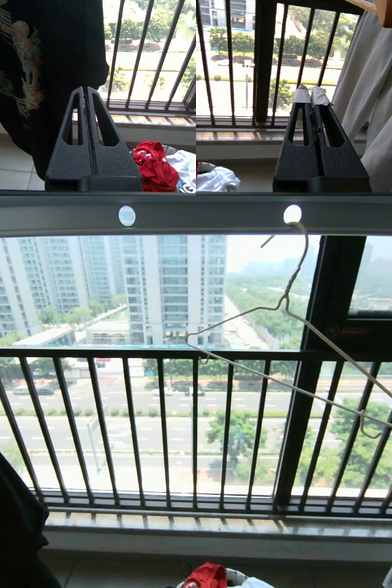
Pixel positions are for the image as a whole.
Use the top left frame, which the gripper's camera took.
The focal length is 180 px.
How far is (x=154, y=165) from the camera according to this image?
0.824 metres

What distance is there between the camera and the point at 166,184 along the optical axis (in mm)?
778

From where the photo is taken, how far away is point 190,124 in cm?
129.4

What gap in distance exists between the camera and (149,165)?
2.704 ft

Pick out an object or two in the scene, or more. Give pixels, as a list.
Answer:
- white T-shirt [188, 166]
